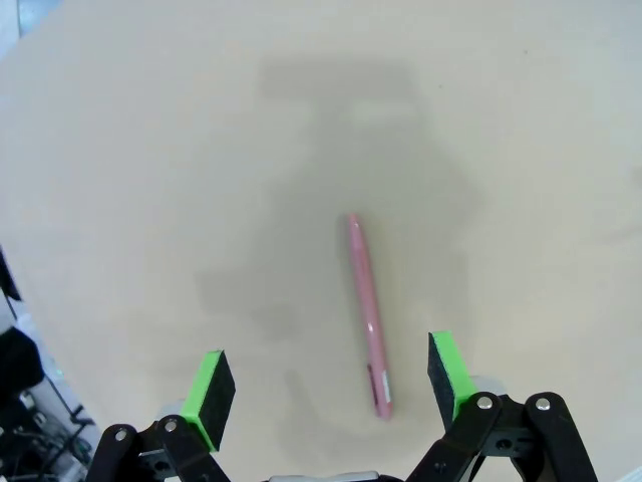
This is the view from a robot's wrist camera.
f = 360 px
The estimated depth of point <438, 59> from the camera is 16.8 centimeters.
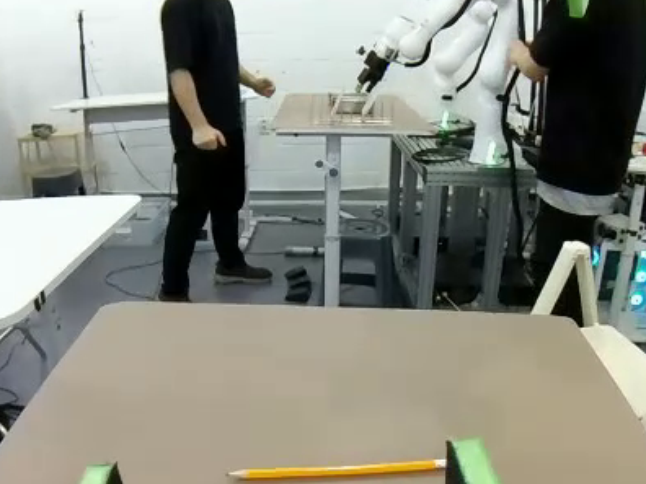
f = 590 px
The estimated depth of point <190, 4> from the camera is 204.4 centimeters.
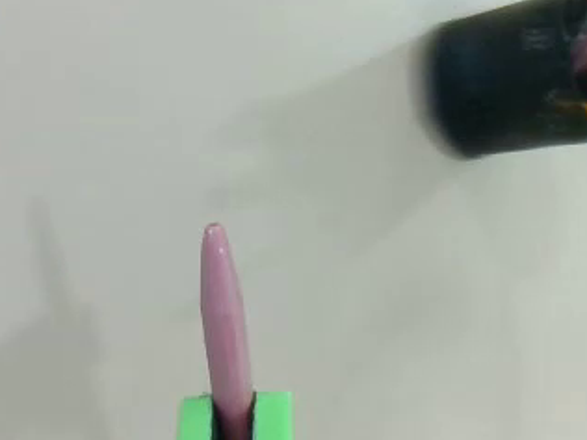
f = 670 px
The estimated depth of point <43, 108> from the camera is 24.1 centimeters.
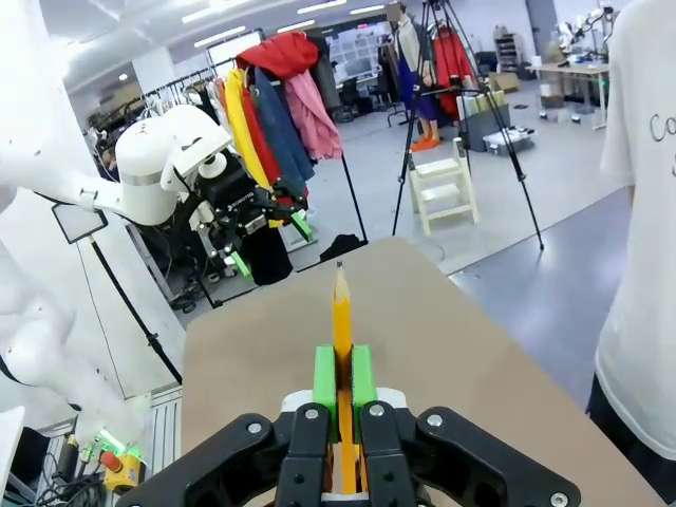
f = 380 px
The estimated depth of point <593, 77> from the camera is 401.5 centimeters.
